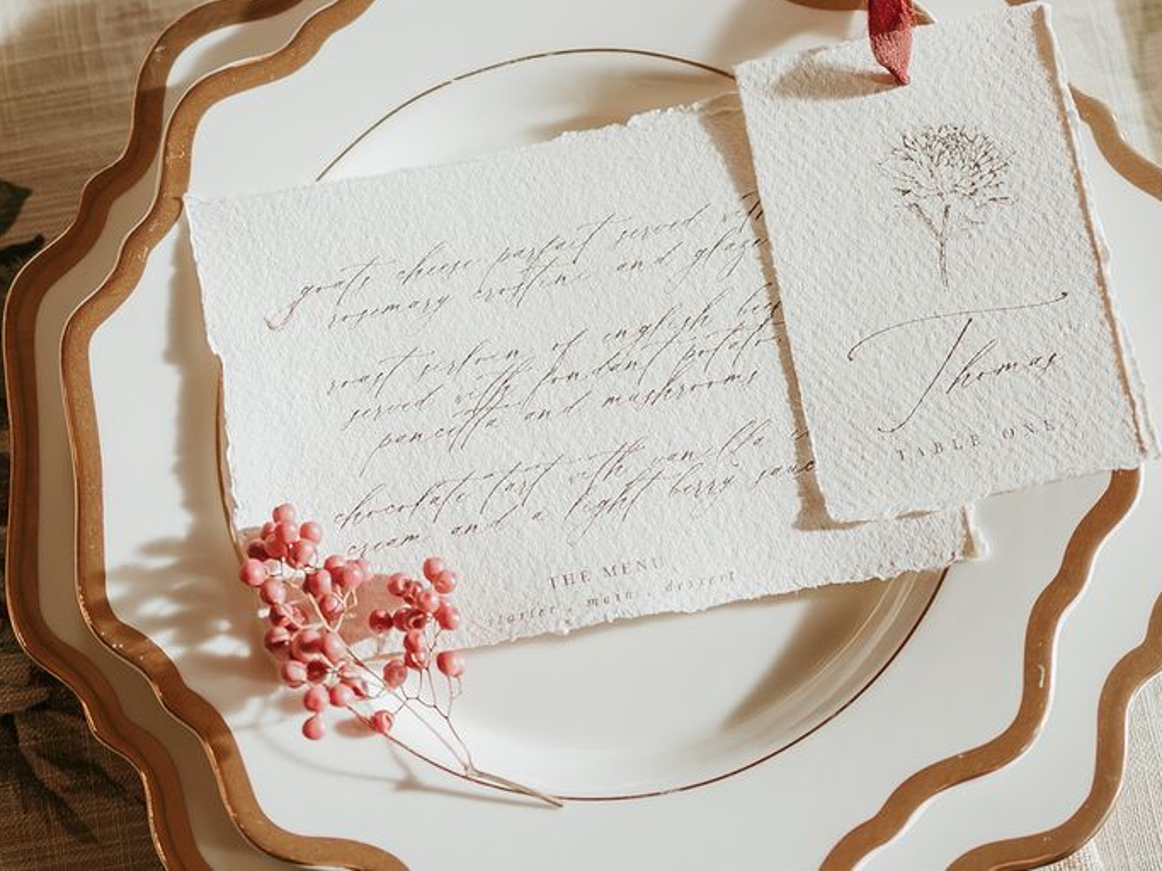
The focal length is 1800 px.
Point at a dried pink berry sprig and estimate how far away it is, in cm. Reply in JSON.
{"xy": [336, 664], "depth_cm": 40.3}
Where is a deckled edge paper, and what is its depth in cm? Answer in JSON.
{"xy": [581, 456], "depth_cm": 42.1}
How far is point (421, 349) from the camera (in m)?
0.422
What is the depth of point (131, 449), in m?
0.412
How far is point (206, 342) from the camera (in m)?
0.417
